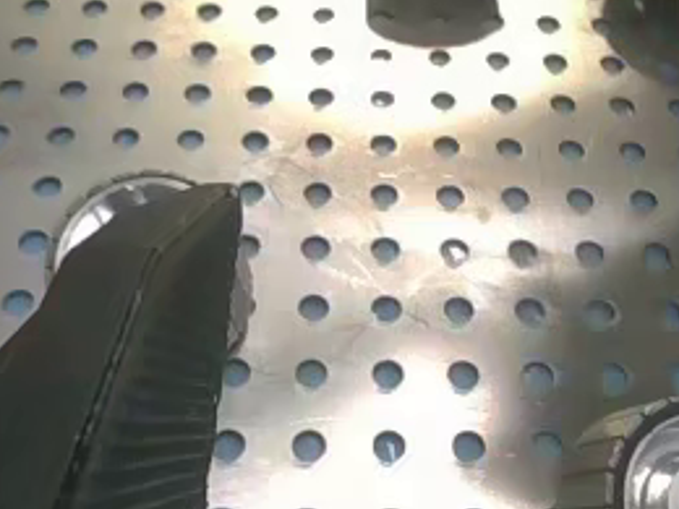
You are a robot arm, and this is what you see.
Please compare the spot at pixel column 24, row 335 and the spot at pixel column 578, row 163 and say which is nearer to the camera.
The spot at pixel column 24, row 335.
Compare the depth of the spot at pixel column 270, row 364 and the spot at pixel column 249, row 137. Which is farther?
The spot at pixel column 249, row 137.
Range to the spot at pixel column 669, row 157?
9.3 inches.
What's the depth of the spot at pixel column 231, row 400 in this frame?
7.9 inches.
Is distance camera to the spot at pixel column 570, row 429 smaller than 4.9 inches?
No.
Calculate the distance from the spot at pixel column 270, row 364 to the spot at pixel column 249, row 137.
2.4 inches.
